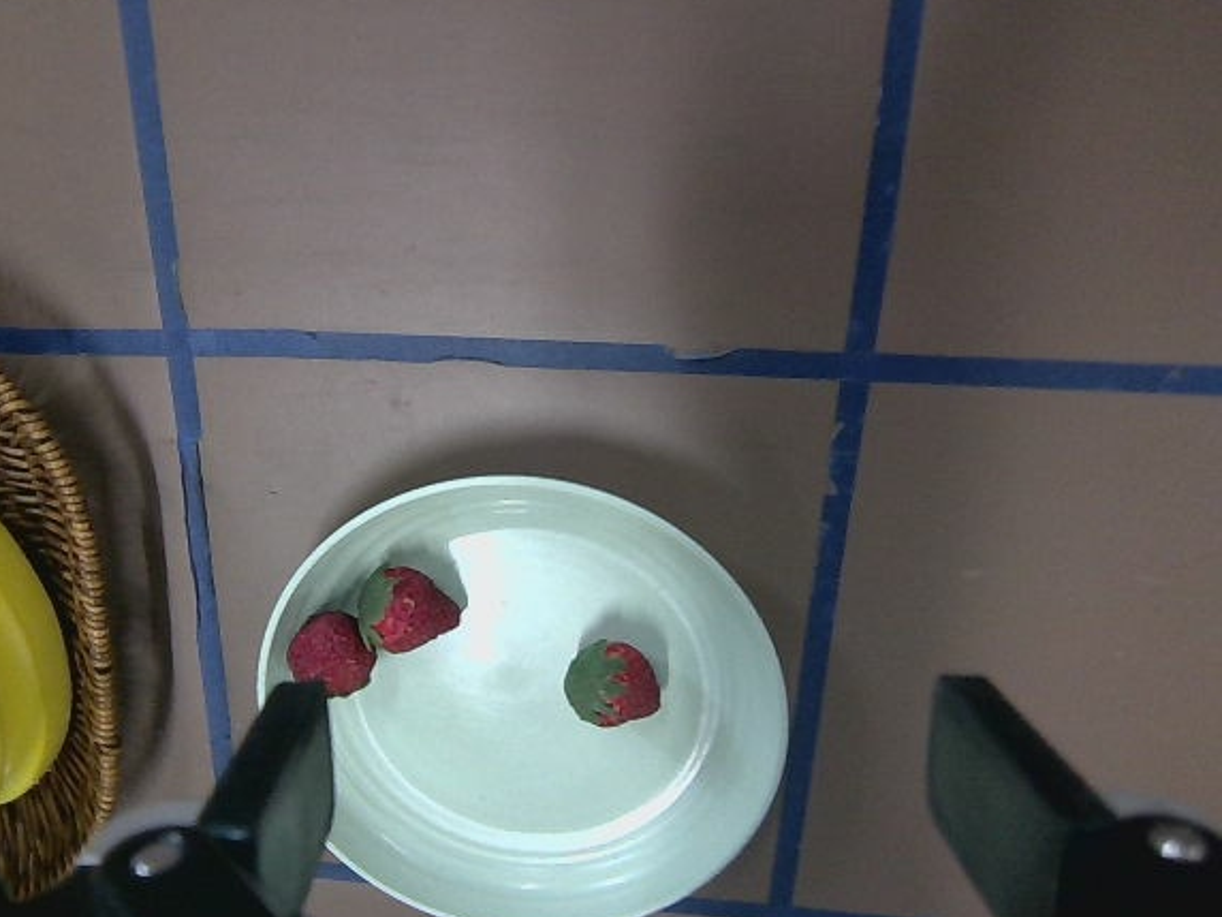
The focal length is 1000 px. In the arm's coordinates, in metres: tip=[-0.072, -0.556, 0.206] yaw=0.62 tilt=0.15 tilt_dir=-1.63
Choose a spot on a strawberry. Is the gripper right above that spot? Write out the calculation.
Strawberry: at (612, 687)
Spot straight below the gripper: (654, 392)
Error right in the image ≈ -0.012 m
Error up in the image ≈ -0.100 m
Image right, in the arm's axes = (cos(yaw), sin(yaw)) = (cos(0.62), sin(0.62)) = (0.814, 0.581)
Image up, in the arm's axes = (-sin(yaw), cos(yaw)) = (-0.581, 0.814)
Move = error right × image right + error up × image up = -0.012 × (0.814, 0.581) + (-0.100) × (-0.581, 0.814) = (0.048, -0.088) m
Target = tip + move = (-0.072, -0.556) + (0.048, -0.088) = (-0.024, -0.644) m
Distance to move = √(0.048² + (-0.088)²) = 0.100 m
Lined up (within 0.02 m)? 0.100 ≥ 0.02, so no
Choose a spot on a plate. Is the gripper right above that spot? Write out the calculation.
Plate: at (492, 811)
Spot straight below the gripper: (654, 392)
Error right in the image ≈ -0.062 m
Error up in the image ≈ -0.175 m
Image right, in the arm's axes = (cos(yaw), sin(yaw)) = (cos(0.62), sin(0.62)) = (0.814, 0.581)
Image up, in the arm's axes = (-sin(yaw), cos(yaw)) = (-0.581, 0.814)
Move = error right × image right + error up × image up = -0.062 × (0.814, 0.581) + (-0.175) × (-0.581, 0.814) = (0.051, -0.178) m
Target = tip + move = (-0.072, -0.556) + (0.051, -0.178) = (-0.021, -0.734) m
Distance to move = √(0.051² + (-0.178)²) = 0.185 m
Lined up (within 0.02 m)? 0.185 ≥ 0.02, so no
